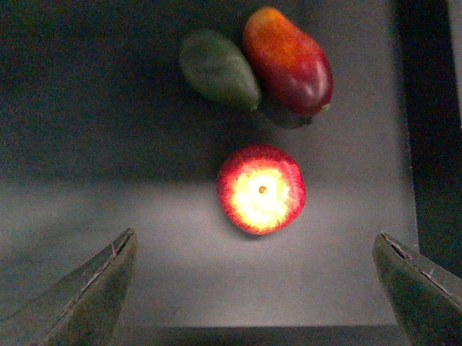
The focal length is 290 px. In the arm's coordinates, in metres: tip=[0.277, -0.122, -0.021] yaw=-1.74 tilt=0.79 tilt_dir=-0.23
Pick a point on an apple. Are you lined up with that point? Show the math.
Apple: at (260, 184)
Going straight down, the gripper lands at: (224, 249)
Error right in the image ~ 0.025 m
Error up in the image ~ 0.051 m
Image right, in the arm's axes = (cos(yaw), sin(yaw)) = (cos(-1.74), sin(-1.74)) = (-0.168, -0.986)
Image up, in the arm's axes = (-sin(yaw), cos(yaw)) = (0.986, -0.168)
Move = error right * image right + error up * image up = 0.025 * (-0.168, -0.986) + 0.051 * (0.986, -0.168) = (0.046, -0.033) m
Target = tip + move = (0.277, -0.122) + (0.046, -0.033) = (0.323, -0.155) m
Distance to move = sqrt(0.046**2 + (-0.033)**2) = 0.057 m
Lined up (within 0.02 m)? 0.057 >= 0.02, so no
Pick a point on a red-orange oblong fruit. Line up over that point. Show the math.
Red-orange oblong fruit: at (291, 64)
Going straight down, the gripper lands at: (224, 249)
Error right in the image ~ 0.054 m
Error up in the image ~ 0.169 m
Image right, in the arm's axes = (cos(yaw), sin(yaw)) = (cos(-1.74), sin(-1.74)) = (-0.168, -0.986)
Image up, in the arm's axes = (-sin(yaw), cos(yaw)) = (0.986, -0.168)
Move = error right * image right + error up * image up = 0.054 * (-0.168, -0.986) + 0.169 * (0.986, -0.168) = (0.158, -0.082) m
Target = tip + move = (0.277, -0.122) + (0.158, -0.082) = (0.435, -0.204) m
Distance to move = sqrt(0.158**2 + (-0.082)**2) = 0.178 m
Lined up already (within 0.02 m)? 0.178 >= 0.02, so no
